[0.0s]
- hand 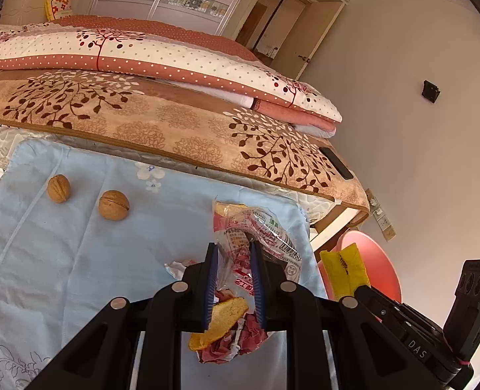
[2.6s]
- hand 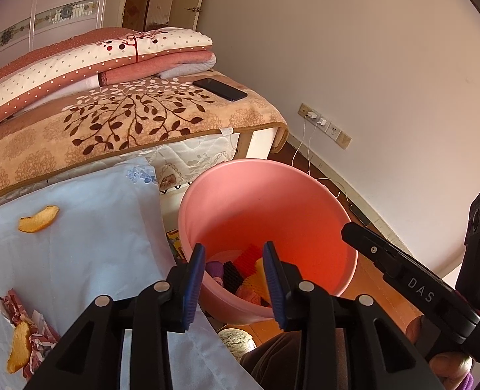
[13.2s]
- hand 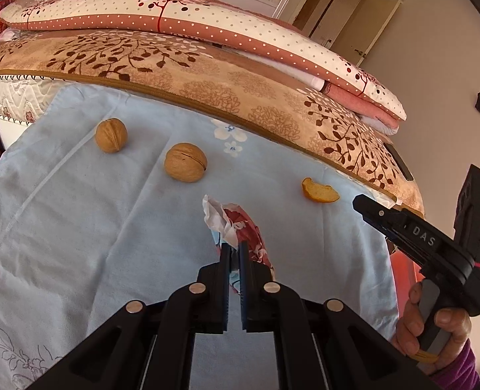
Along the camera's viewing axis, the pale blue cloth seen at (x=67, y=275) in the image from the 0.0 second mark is 14.0 cm out.
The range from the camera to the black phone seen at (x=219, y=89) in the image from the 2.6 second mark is 51.2 cm.
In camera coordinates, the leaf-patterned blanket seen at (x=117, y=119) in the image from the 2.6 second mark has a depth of 33.8 cm.
